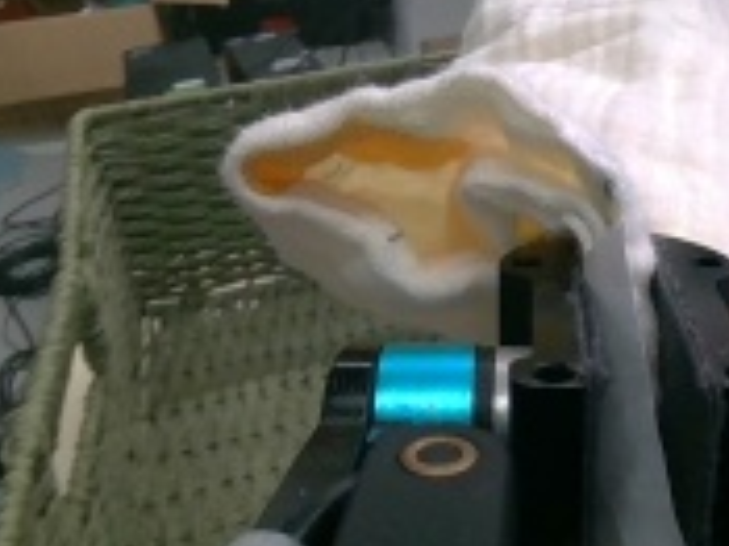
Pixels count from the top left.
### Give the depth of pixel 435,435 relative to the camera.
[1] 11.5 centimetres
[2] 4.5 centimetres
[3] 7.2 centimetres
3

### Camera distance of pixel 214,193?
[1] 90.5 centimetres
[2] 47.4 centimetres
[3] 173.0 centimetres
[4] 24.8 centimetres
2

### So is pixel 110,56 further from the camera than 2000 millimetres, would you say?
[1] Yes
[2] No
1

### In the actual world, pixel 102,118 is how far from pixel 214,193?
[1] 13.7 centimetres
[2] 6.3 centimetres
2

